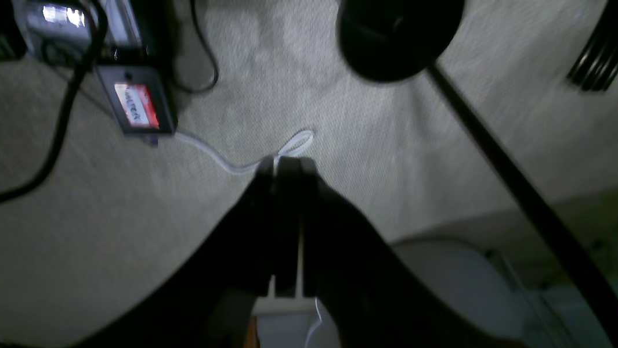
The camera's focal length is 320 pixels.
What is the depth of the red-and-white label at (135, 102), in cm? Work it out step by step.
Actual span ≈ 7.5 cm
Opposite edges: (130, 84), (143, 127)
Apparent span = √((143 − 130)² + (127 − 84)²) = 45 px
Distance = focal length × actual span / apparent span = 320 × 7.5 / 45 = 53.3 cm
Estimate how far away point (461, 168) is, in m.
0.85
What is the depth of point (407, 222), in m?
1.02
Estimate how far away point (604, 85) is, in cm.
63.3
